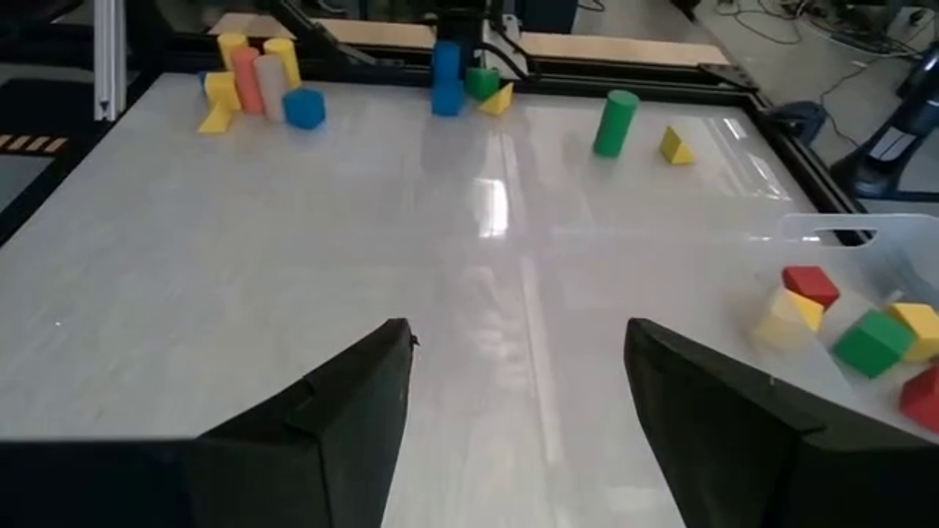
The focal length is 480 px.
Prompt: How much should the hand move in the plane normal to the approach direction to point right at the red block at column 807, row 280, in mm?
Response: Right by 246 millimetres, down by 82 millimetres.

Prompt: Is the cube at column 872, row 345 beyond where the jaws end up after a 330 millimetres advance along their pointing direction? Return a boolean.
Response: False

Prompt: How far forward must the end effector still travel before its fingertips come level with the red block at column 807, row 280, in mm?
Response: Roughly 236 millimetres.

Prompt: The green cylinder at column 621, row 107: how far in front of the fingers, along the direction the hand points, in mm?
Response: Roughly 407 millimetres.

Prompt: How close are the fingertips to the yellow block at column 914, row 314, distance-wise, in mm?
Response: Roughly 392 millimetres.

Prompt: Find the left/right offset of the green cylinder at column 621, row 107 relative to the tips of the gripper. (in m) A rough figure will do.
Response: Right by 0.14 metres.

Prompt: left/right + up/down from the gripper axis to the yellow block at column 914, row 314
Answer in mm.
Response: Right by 313 millimetres, down by 100 millimetres.

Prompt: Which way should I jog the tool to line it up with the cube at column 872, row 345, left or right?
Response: Right.

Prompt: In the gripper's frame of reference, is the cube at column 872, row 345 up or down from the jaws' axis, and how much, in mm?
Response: Down by 115 millimetres.

